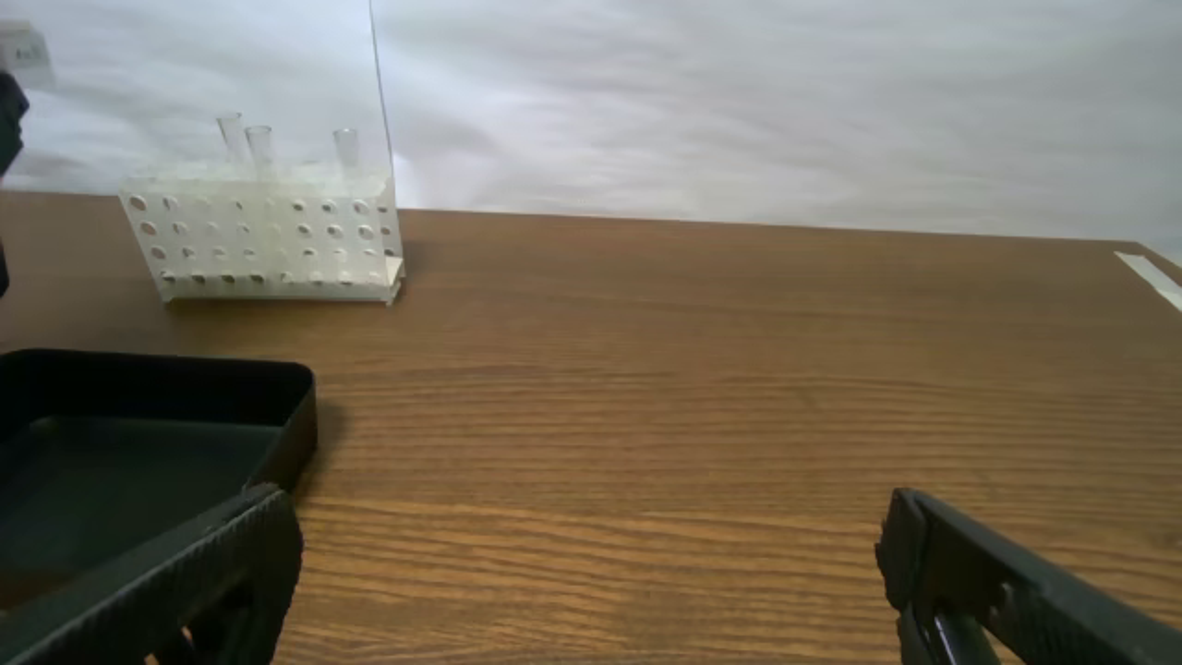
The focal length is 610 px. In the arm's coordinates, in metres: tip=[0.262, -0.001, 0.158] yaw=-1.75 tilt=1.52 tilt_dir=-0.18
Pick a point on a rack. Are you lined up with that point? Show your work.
Rack: at (268, 237)
Where the gripper would land if it went straight down: below the picture
Offset right in the picture ≈ -0.236 m
Offset up in the picture ≈ 0.337 m
Picture right, in the arm's axes = (cos(yaw), sin(yaw)) = (cos(-1.75), sin(-1.75)) = (-0.178, -0.984)
Picture up, in the arm's axes = (-sin(yaw), cos(yaw)) = (0.984, -0.178)
Move = offset right × picture right + offset up × picture up = -0.236 × (-0.178, -0.984) + 0.337 × (0.984, -0.178) = (0.374, 0.172) m
Goal = tip + move = (0.262, -0.001) + (0.374, 0.172) = (0.636, 0.171) m
Length of the move = √(0.374² + 0.172²) = 0.412 m
Lined up (within 0.02 m)? 0.412 ≥ 0.02, so no
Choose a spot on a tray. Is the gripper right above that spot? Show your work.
Tray: at (168, 399)
Where the gripper would land if it went straight down: below the picture
Offset right in the picture ≈ -0.240 m
Offset up in the picture ≈ 0.201 m
Picture right, in the arm's axes = (cos(yaw), sin(yaw)) = (cos(-1.75), sin(-1.75)) = (-0.178, -0.984)
Picture up, in the arm's axes = (-sin(yaw), cos(yaw)) = (0.984, -0.178)
Move = offset right × picture right + offset up × picture up = -0.240 × (-0.178, -0.984) + 0.201 × (0.984, -0.178) = (0.241, 0.200) m
Goal = tip + move = (0.262, -0.001) + (0.241, 0.200) = (0.503, 0.199) m
Length of the move = √(0.241² + 0.200²) = 0.313 m
Lined up (within 0.02 m)? 0.313 ≥ 0.02, so no
